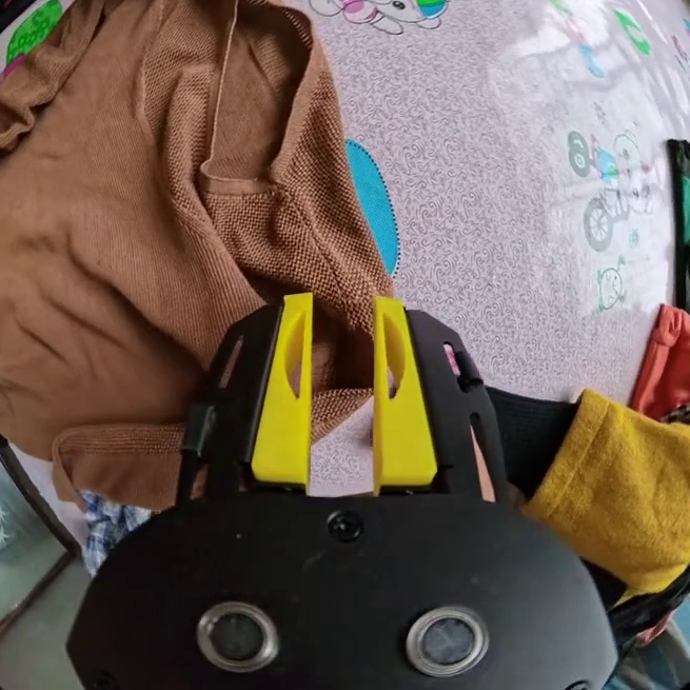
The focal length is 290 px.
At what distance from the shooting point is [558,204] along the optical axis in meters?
0.26

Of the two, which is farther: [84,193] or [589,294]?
[589,294]

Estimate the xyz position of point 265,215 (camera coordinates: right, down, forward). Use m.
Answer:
(-0.069, -0.110, 0.231)

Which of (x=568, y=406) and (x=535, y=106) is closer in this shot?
(x=535, y=106)

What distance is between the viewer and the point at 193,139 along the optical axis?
0.20m

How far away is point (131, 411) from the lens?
0.28 m

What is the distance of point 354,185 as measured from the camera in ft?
0.79

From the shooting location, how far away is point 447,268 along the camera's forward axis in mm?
272

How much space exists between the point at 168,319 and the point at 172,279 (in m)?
0.04

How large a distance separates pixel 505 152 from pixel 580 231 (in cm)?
13.9

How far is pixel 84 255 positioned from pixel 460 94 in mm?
432

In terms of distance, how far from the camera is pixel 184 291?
23.9 cm

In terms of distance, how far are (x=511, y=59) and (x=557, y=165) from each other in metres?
0.14

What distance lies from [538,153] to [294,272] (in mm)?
302

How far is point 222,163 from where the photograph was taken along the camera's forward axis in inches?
8.49

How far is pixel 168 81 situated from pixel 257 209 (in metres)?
0.18

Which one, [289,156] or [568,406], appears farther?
[568,406]

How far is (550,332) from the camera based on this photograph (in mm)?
303

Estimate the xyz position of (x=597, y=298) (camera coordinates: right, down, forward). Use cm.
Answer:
(33.1, -4.6, 29.8)

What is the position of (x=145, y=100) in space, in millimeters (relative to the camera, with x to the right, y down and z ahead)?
(-205, -238, 186)

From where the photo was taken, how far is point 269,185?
0.728 feet
